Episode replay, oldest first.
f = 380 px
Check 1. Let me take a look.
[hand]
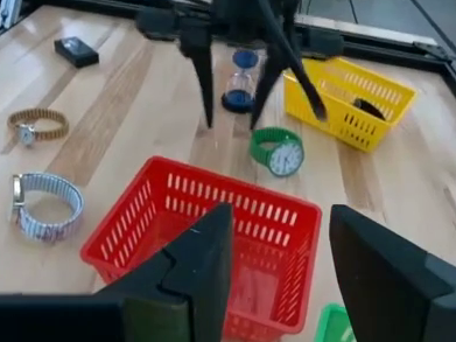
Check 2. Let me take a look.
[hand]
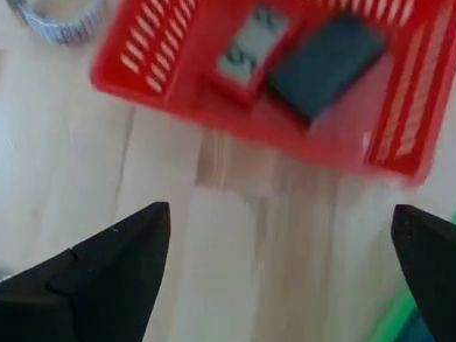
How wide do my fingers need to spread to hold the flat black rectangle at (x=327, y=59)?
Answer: about 1.4 inches
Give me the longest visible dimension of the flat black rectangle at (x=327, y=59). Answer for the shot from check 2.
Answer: about 2.4 inches
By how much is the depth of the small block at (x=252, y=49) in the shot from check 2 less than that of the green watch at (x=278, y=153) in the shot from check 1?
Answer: 7.5 inches
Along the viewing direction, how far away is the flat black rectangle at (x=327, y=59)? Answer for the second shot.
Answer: about 8.0 inches
